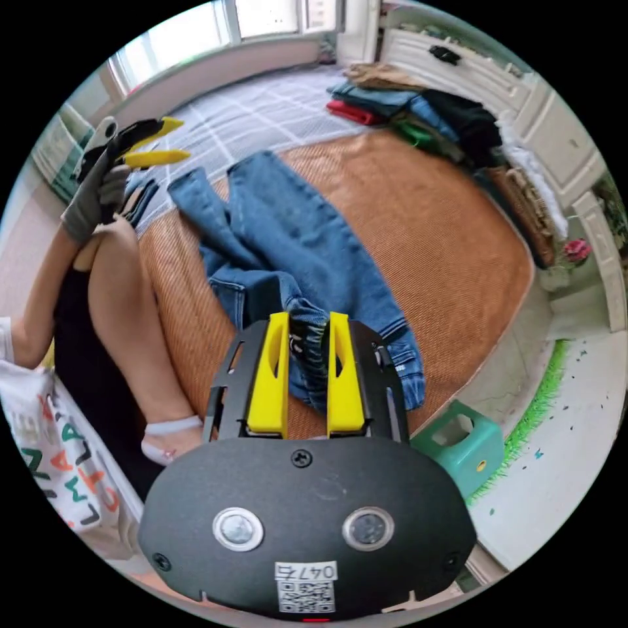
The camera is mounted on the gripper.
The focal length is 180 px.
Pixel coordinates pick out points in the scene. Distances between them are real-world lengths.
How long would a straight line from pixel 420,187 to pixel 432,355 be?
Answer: ~39.9 cm
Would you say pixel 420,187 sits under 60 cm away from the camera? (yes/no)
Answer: yes
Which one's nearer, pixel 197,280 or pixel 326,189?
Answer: Pixel 197,280 sits closer.
